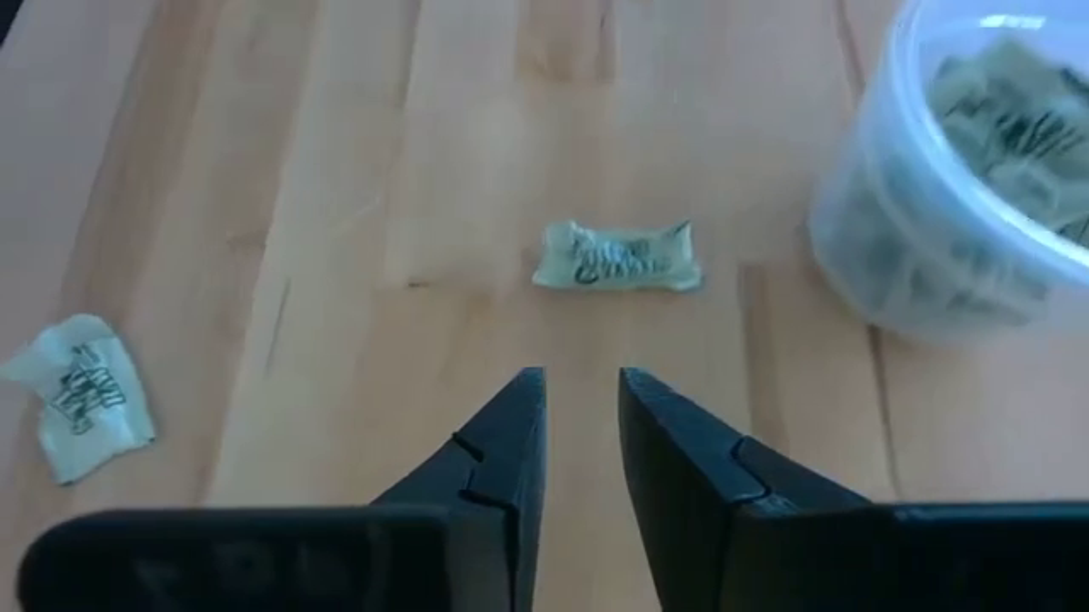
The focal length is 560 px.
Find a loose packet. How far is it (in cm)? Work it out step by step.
Pixel: (616, 255)
Endpoints: (541, 256), (695, 256)
Apparent size = 695 - 541 = 154 px
Real size ≈ 5.4 cm
Distance = focal length · real size / apparent size = 560 · 5.4 / 154 = 19.6 cm
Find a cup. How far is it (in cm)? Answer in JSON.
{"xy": [953, 170], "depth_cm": 11.7}
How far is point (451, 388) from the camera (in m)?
0.19
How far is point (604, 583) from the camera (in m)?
0.17
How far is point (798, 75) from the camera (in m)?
0.23
